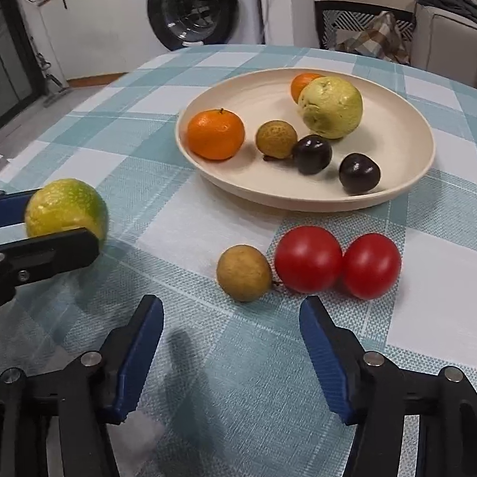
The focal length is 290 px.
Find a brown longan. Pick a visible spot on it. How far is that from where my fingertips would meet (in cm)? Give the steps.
Where the fingertips would meet: pixel (232, 311), depth: about 12.9 cm
Brown longan: pixel (244, 273), depth: about 12.5 cm
Forward = object depth - fingertip depth = 12.5 - 12.9 = -0.4 cm
Right of the fingertips: about 0.5 cm
Down from the fingertips: about -1.9 cm
Total distance = sqrt(forward^2 + right^2 + down^2) = sqrt((-0.4)^2 + 0.5^2 + (-1.9)^2) = 2.0 cm
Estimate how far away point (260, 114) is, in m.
0.242
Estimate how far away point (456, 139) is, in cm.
20.2
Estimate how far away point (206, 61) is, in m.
0.389
